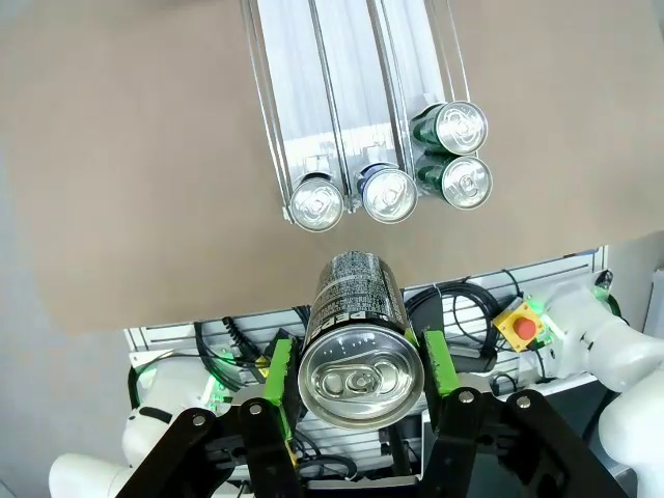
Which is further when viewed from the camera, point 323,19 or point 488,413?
point 323,19

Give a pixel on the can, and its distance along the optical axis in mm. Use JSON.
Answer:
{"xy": [360, 352], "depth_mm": 130}

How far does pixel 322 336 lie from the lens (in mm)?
130

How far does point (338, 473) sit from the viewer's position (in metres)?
0.785

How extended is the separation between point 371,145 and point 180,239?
0.291 m

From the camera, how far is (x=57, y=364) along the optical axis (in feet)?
5.126

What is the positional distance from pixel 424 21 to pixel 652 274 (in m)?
1.921

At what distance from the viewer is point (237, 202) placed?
486 mm

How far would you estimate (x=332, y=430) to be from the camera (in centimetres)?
75.1

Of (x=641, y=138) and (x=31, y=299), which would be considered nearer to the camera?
(x=641, y=138)

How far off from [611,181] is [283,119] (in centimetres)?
51.0

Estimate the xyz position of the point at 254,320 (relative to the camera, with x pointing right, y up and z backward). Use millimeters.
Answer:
(-146, -127, -700)

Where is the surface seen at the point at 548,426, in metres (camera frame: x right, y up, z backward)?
(0.059, -0.047, -0.083)

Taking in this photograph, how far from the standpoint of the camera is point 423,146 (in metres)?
0.426

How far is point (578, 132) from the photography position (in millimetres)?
455

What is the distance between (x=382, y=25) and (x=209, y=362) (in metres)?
0.648

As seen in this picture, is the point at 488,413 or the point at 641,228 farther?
the point at 641,228

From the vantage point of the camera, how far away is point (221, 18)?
412 mm
